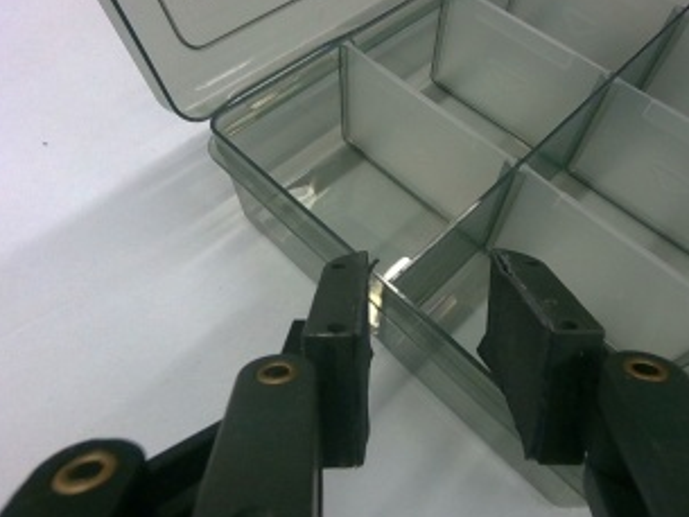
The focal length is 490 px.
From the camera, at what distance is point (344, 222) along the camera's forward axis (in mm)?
162

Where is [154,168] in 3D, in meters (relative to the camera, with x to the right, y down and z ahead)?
(-0.065, -0.031, 0.176)

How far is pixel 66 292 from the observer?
0.499 ft

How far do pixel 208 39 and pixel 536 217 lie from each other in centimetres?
9.4

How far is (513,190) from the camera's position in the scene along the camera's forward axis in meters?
0.12

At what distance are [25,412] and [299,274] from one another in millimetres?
79

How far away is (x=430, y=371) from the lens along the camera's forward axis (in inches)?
4.97

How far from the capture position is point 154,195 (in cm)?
17.0

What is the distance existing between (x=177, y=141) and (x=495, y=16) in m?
0.12

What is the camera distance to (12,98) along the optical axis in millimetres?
194

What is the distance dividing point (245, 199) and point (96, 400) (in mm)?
67

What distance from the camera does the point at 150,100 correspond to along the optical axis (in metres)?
0.19

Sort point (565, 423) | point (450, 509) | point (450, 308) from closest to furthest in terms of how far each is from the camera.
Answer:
point (565, 423) → point (450, 509) → point (450, 308)

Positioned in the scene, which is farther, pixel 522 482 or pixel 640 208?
pixel 640 208

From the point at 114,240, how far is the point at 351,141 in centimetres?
8.4

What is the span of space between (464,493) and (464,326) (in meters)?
0.04

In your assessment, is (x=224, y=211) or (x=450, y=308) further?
(x=224, y=211)

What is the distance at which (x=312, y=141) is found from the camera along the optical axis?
0.17 m

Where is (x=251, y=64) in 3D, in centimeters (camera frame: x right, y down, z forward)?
(-2.4, -5.1, 13.2)

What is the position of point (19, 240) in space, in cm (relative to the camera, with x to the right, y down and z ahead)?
(-10.1, -0.6, 16.2)

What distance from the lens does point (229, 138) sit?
5.33 inches

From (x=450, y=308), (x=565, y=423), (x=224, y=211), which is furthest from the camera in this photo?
(x=224, y=211)

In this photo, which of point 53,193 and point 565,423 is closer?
point 565,423
